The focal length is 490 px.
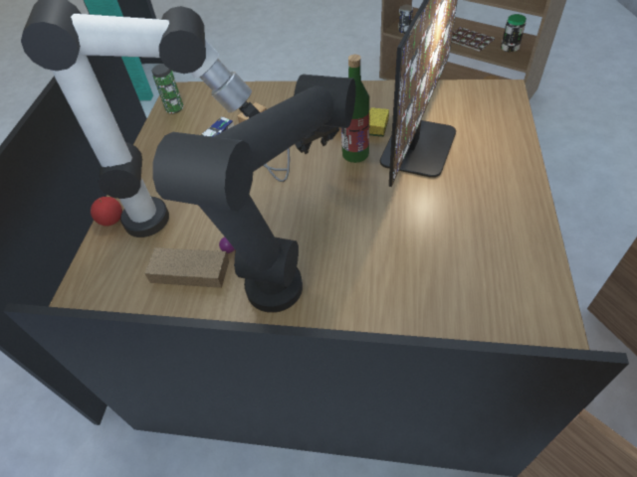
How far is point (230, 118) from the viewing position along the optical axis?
61.03 inches

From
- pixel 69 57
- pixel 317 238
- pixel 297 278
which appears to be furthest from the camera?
pixel 317 238

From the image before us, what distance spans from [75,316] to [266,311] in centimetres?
40.0

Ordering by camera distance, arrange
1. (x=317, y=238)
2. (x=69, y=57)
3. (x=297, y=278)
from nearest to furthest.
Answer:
(x=69, y=57) → (x=297, y=278) → (x=317, y=238)

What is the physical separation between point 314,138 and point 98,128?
1.571ft

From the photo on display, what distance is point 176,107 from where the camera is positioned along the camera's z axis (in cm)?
157.2

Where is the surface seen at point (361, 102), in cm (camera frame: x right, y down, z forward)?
(10.8, -34.0, 123.3)

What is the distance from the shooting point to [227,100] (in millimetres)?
1050

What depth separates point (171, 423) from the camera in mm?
1509

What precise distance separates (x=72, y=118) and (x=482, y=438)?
56.42 inches

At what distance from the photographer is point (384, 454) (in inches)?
57.83

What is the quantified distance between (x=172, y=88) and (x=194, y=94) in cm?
13.2

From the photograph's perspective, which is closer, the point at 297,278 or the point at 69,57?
the point at 69,57

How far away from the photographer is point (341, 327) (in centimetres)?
105.9

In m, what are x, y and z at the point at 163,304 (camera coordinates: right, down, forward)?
(-0.361, 0.154, 1.125)

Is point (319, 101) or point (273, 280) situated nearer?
point (319, 101)

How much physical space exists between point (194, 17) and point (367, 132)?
535mm

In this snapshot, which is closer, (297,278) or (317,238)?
(297,278)

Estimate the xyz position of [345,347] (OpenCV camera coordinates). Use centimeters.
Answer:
(5.2, 21.0, 94.7)

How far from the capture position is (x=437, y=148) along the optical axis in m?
1.379

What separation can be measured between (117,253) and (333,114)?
2.169 feet

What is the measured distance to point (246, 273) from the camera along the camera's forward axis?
1016mm

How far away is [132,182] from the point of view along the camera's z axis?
1122 mm
